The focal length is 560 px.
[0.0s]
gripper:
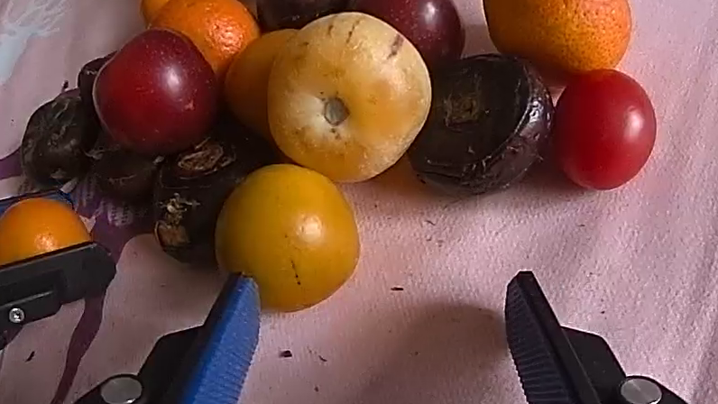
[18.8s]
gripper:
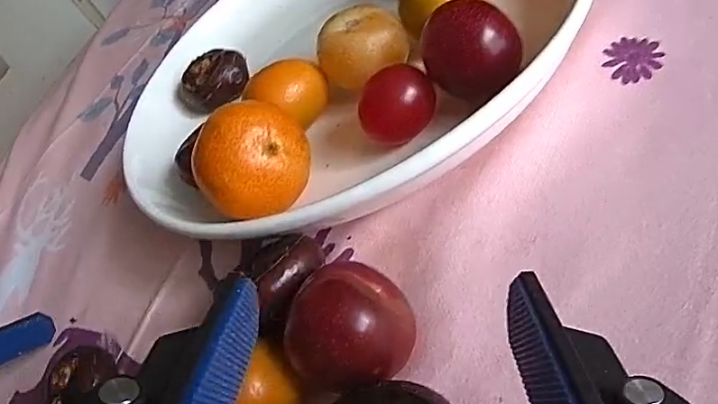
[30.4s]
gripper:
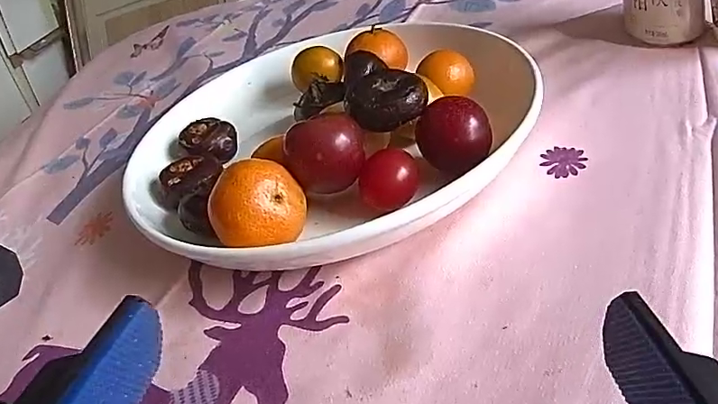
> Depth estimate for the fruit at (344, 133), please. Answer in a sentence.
In camera coordinates, the fruit at (344, 133) has a depth of 10.3 in.
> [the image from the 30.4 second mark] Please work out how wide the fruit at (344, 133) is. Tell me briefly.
Width-wise, the fruit at (344, 133) comes in at 1.6 in.
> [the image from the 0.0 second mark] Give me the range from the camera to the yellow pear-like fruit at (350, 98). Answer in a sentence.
From the look of it, the yellow pear-like fruit at (350, 98) is 5.2 in from the camera.
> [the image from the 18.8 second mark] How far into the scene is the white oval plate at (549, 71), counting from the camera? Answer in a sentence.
The estimated depth of the white oval plate at (549, 71) from the camera is 7.0 in.
